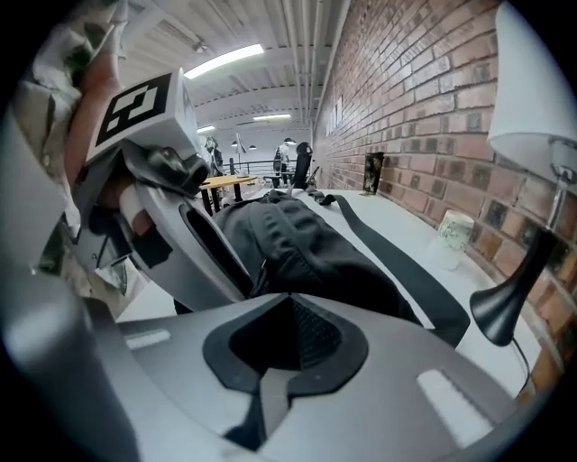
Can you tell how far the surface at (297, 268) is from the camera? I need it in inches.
5 inches.
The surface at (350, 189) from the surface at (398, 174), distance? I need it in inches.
25 inches.
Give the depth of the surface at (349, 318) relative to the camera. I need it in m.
0.06 meters.
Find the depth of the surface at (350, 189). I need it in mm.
1060 millimeters.
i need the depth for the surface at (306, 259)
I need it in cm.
12 centimeters.
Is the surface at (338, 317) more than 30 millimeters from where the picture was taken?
Yes.
